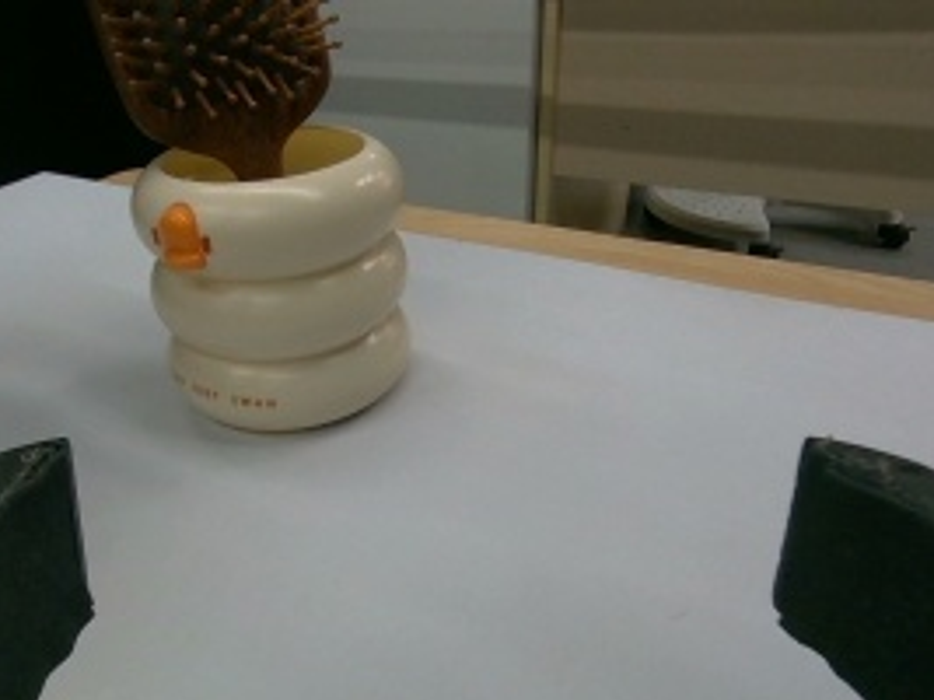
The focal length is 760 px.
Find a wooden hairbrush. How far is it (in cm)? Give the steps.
Pixel: (222, 71)
Edges: (120, 91), (323, 91)
Size in pixels = 323 − 120 = 203 px
Physical size ≈ 7.2 cm
Depth = focal length × physical size ÷ size in pixels = 760 × 7.2 ÷ 203 = 27.0 cm
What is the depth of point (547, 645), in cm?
20.9
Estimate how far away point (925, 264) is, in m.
1.686
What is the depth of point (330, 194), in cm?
25.8
